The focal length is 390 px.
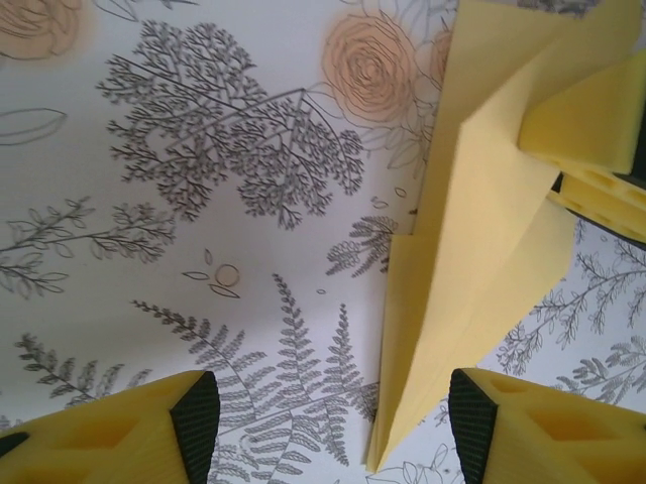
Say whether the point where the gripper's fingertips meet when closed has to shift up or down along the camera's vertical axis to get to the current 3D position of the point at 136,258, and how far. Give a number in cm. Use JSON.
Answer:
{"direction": "up", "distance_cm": 3.0}

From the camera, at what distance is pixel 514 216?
0.482 ft

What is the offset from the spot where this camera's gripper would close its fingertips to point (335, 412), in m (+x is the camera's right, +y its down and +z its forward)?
(0.002, 0.029, 0.051)

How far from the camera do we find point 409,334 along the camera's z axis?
147mm

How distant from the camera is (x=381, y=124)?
0.483ft

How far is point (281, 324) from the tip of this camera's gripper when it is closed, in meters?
0.045

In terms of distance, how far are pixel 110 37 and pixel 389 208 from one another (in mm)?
104

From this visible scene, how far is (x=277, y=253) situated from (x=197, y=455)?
0.067 metres

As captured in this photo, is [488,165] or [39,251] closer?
[39,251]

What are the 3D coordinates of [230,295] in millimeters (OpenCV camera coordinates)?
(-31, 17, 127)

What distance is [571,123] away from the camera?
0.120 metres

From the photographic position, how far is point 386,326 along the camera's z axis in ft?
0.498

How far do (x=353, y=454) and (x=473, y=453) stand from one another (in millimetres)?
81

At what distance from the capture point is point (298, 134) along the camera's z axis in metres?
0.134

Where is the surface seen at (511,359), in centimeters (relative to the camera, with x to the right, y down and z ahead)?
(8.6, 5.4, 18.1)

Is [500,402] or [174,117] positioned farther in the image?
[174,117]

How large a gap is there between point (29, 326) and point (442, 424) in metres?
0.153

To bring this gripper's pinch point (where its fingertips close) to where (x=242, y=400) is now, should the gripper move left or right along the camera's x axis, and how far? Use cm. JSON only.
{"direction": "left", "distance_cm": 3.0}

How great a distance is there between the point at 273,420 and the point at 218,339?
0.036 meters

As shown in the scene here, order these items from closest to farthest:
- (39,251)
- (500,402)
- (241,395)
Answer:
(500,402), (39,251), (241,395)

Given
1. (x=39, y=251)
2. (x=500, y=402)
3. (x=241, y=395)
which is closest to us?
(x=500, y=402)

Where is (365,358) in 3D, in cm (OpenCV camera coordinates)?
(1.5, 4.4, 14.9)

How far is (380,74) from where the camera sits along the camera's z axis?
14.6cm

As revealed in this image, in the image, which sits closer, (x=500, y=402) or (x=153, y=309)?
(x=500, y=402)

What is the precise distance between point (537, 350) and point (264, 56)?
0.177 m

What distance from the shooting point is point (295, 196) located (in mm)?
135

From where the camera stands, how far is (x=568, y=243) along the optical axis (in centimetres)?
19.3
